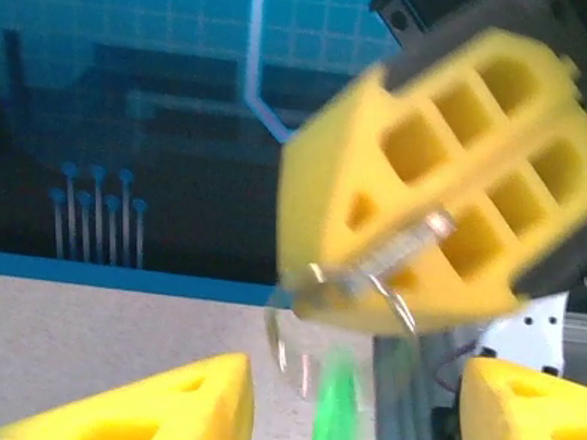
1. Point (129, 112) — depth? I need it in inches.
29.0 inches.
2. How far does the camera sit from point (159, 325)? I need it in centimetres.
70.8 centimetres.
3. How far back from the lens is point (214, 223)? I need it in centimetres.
78.7 centimetres.
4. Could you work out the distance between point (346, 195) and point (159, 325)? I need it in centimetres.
64.7 centimetres.
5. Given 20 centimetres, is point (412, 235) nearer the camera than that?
Yes.
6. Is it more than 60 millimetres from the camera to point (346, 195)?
Yes.
